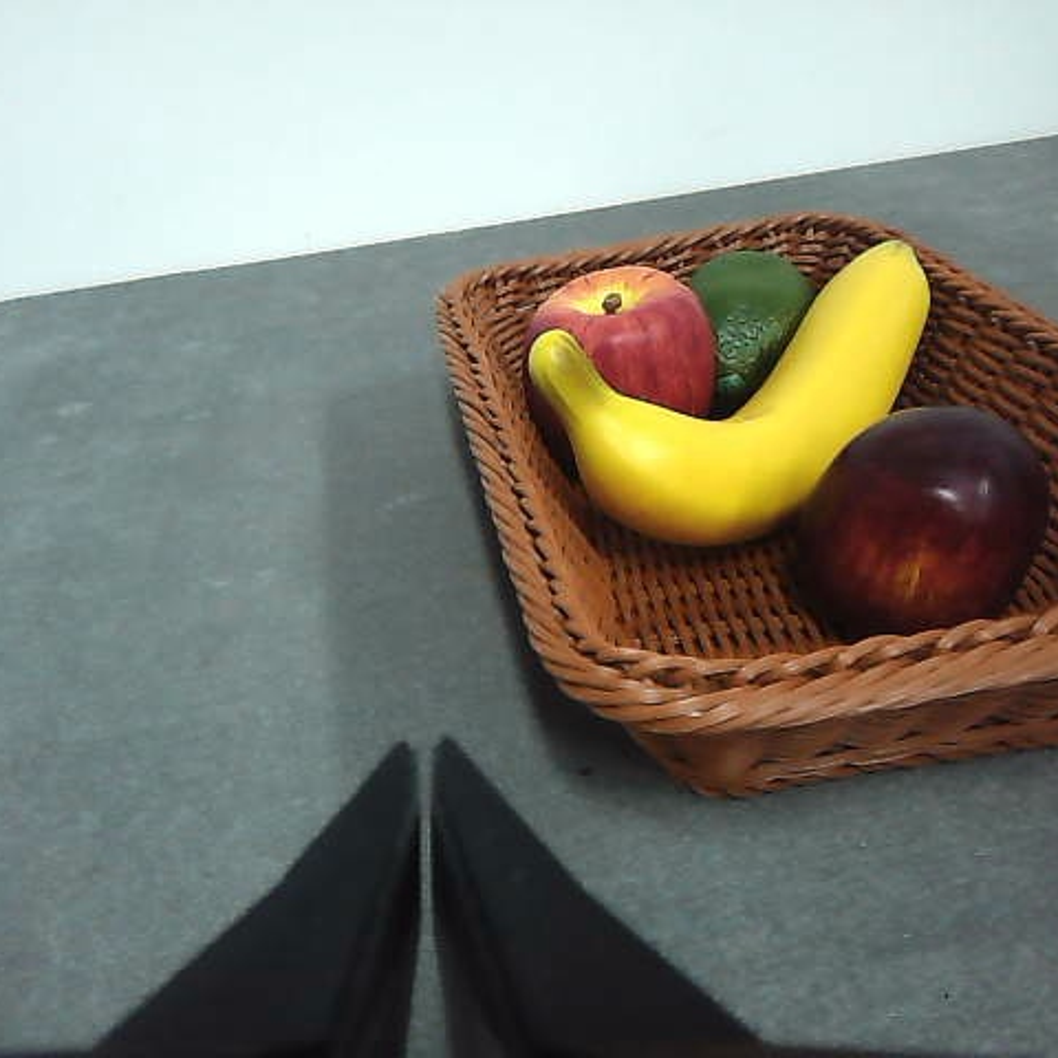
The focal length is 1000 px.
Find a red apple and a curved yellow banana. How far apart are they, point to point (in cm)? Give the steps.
Red apple: at (629, 336), depth ≈ 33.8 cm
Curved yellow banana: at (741, 430), depth ≈ 31.0 cm
Difference across the image ≈ 4.5 cm
Depth difference = 33.8 − 31.0 = 2.8 cm
Straight-line distance = √(difference across the image² + depth difference²) = √(4.5² + 2.8²) = 5.3 cm
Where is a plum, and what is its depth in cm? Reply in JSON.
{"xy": [922, 519], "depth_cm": 25.6}
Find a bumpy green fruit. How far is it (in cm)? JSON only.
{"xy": [752, 309], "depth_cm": 38.1}
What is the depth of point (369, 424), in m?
0.470
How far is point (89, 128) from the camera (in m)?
0.638
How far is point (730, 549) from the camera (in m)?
0.334
